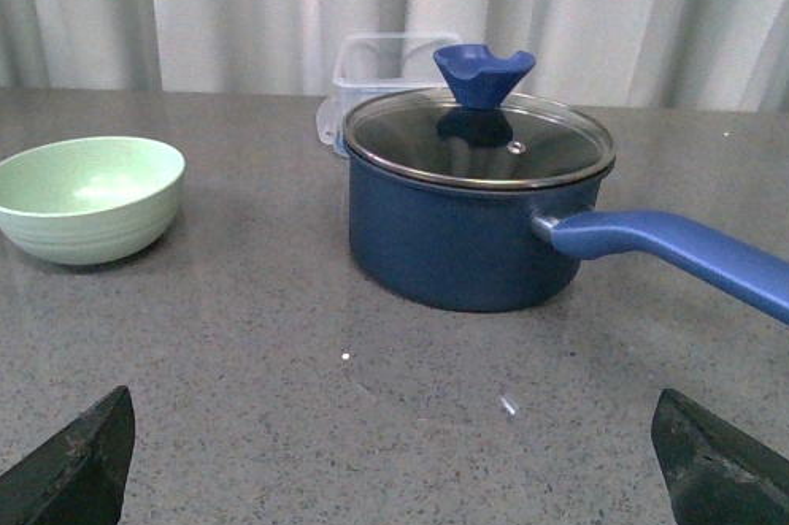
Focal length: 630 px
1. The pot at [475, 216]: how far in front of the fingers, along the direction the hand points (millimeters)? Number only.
241
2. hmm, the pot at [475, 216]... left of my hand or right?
right
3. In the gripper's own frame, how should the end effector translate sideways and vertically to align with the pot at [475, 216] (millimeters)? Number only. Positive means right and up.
(72, -83)
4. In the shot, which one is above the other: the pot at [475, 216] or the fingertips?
the pot at [475, 216]
